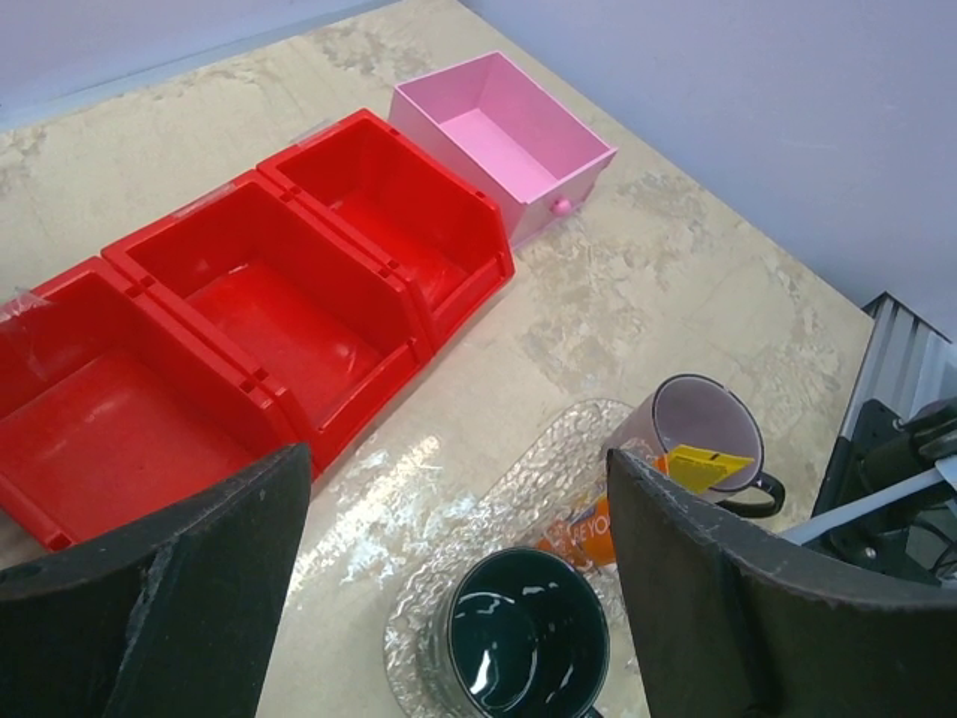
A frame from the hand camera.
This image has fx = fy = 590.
how much further does the gripper need to advance to be level with the dark green mug at (513, 643)
3.1 centimeters
How far left or right should I steer the arm to line up with the dark green mug at (513, 643)?
2.4 centimeters right
